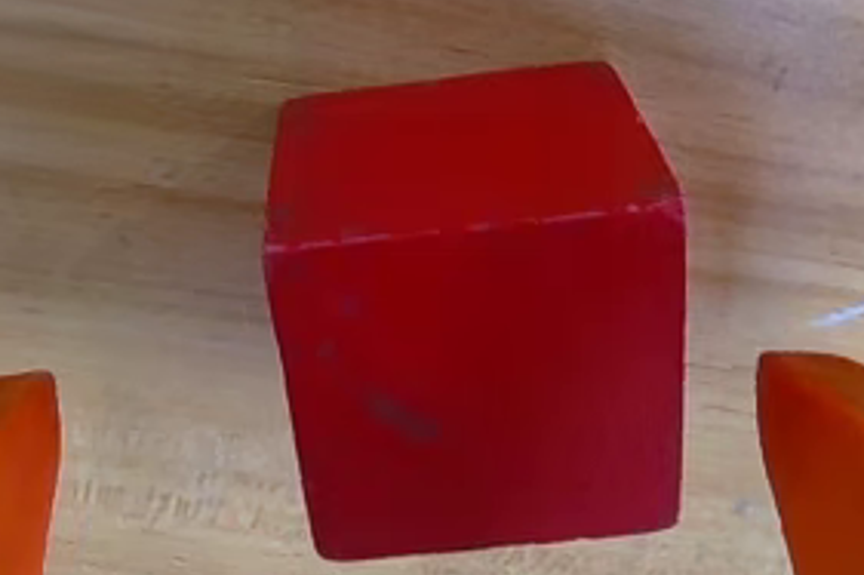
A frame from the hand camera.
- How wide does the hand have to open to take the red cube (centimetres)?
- Something like 3.9 centimetres.
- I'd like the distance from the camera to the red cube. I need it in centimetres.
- I'd say 11.2 centimetres.
